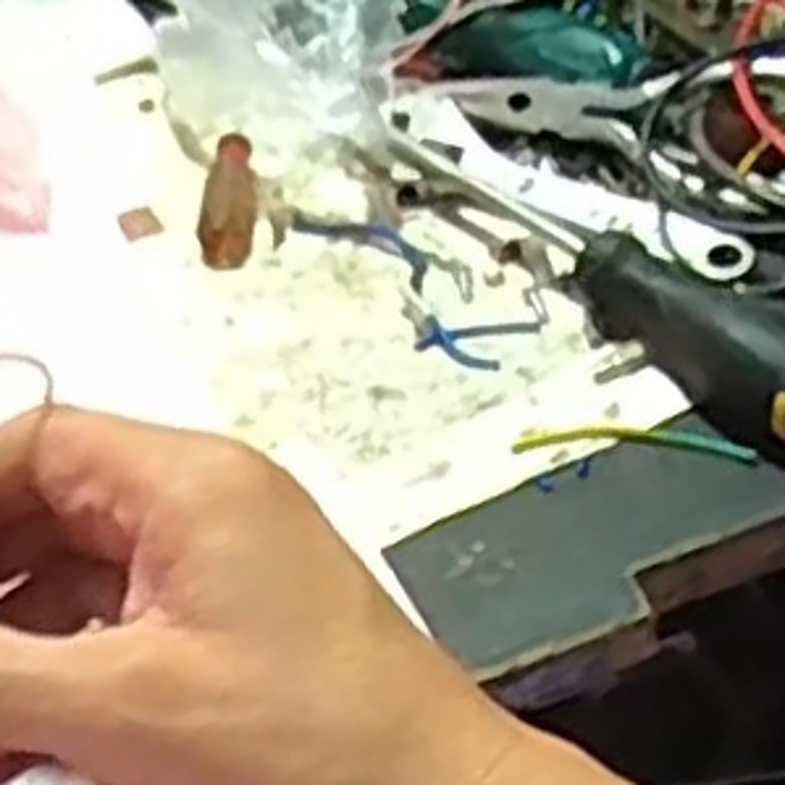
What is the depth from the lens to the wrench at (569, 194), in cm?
50.3
